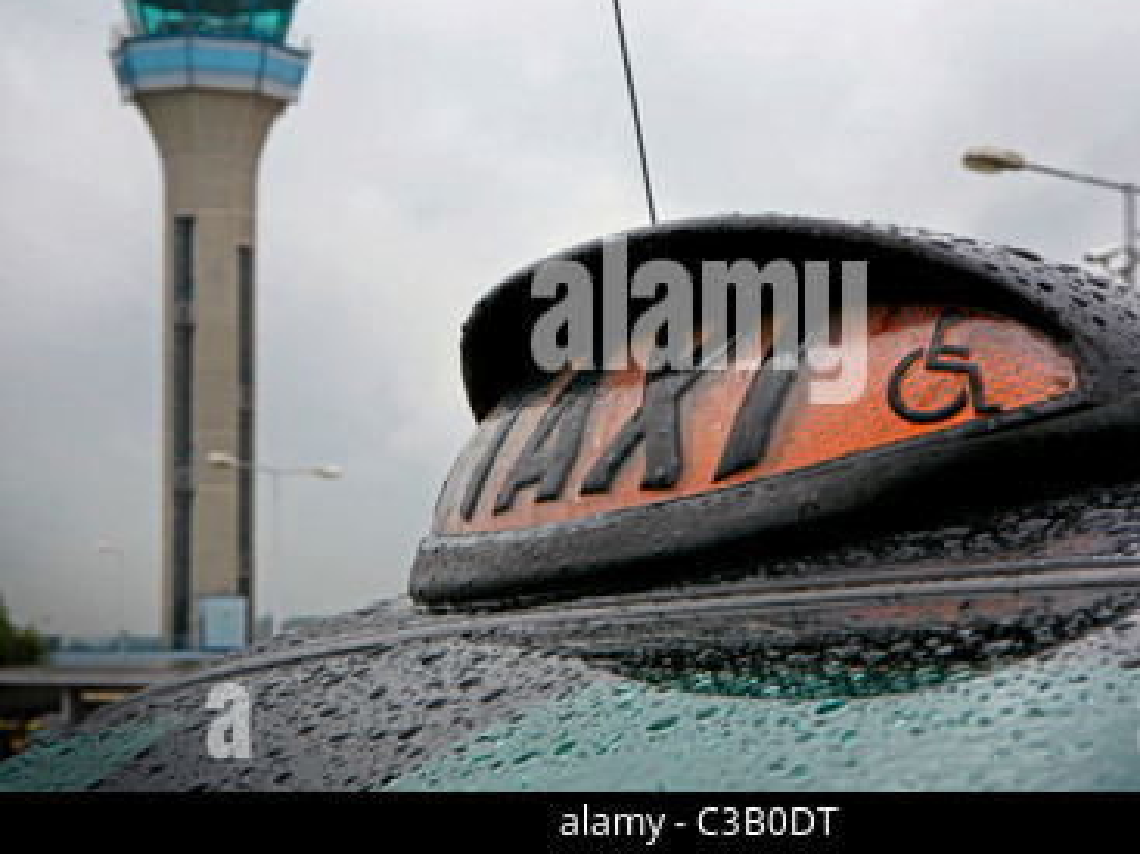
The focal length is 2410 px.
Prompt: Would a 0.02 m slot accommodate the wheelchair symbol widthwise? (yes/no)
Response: no

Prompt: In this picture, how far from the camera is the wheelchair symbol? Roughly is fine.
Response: 1.2 m

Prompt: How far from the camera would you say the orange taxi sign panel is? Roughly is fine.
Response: 1.3 m

